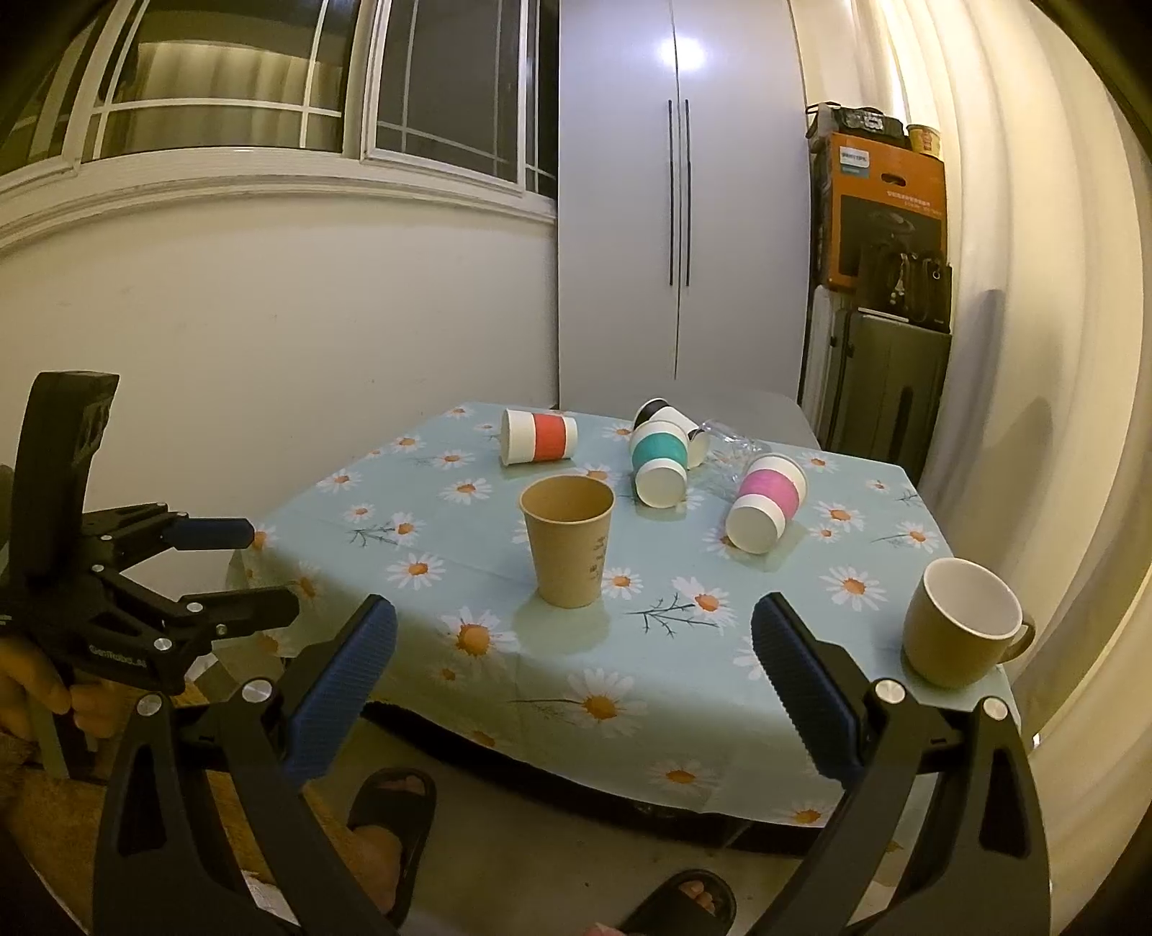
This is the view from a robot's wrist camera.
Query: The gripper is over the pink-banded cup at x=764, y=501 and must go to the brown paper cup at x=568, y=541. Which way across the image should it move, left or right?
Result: left
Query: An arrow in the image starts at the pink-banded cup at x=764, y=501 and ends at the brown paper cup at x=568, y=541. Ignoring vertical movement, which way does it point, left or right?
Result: left
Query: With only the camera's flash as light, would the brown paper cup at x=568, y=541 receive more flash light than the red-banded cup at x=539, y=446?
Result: yes
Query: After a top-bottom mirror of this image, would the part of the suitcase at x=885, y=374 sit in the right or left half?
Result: right
